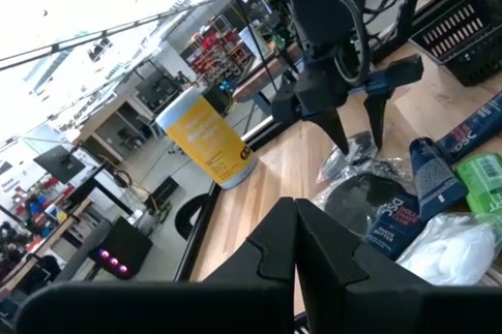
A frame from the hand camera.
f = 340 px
> does the tool need to go right to center on the dark blue tube @ (492,117)
Answer yes or no.
yes
> How far must the end effector move forward until its tips are level with the dark blue tube @ (492,117)? Answer in millimeters.
about 223 mm
